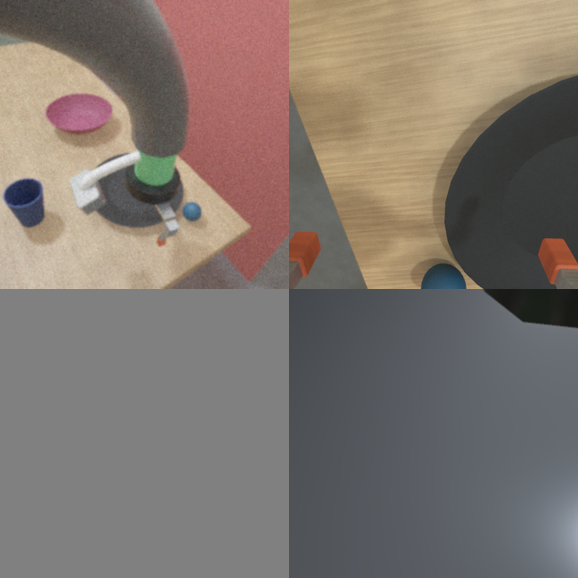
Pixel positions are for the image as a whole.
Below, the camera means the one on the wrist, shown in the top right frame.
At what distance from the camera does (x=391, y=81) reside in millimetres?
162

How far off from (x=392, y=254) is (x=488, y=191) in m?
0.114

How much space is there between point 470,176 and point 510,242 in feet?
0.269

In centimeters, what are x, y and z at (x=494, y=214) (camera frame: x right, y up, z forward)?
(4.9, -5.5, 19.4)

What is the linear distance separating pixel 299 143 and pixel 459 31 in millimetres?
1028

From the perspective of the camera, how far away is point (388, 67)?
0.520 ft

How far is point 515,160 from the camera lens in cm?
17.3

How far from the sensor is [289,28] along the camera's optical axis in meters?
0.152

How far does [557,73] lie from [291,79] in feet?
0.575

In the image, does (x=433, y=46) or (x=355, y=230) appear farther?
(x=355, y=230)

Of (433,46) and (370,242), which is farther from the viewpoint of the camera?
(370,242)

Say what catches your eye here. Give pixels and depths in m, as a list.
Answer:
- plate (546, 186): 0.184 m
- ball (443, 278): 0.202 m

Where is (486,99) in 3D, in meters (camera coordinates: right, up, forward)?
(0.036, 0.030, 0.163)

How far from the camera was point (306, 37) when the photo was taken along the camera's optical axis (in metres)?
0.154

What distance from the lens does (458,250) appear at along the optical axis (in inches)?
7.65

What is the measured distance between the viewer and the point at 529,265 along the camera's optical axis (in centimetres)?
21.3

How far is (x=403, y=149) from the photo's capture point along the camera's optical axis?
0.598 feet
